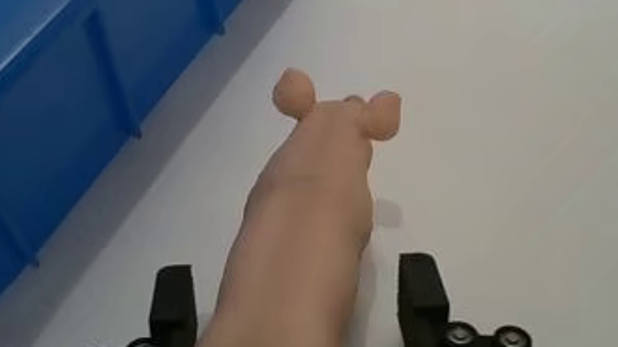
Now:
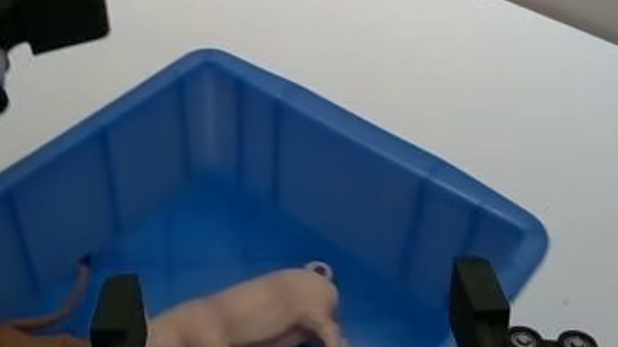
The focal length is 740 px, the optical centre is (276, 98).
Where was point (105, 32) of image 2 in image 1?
out of view
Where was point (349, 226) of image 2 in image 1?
out of view
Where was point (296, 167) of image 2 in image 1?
out of view
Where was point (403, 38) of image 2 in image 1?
out of view
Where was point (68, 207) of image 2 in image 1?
out of view
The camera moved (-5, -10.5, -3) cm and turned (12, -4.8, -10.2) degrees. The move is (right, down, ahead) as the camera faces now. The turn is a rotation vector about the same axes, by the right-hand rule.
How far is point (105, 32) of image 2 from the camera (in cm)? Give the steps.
Same point in image 1: out of view, so can't triangulate
Depth by eye ≈ 16.2 cm
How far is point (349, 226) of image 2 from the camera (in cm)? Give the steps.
Same point in image 1: out of view, so can't triangulate
Depth by eye ≈ 33.6 cm
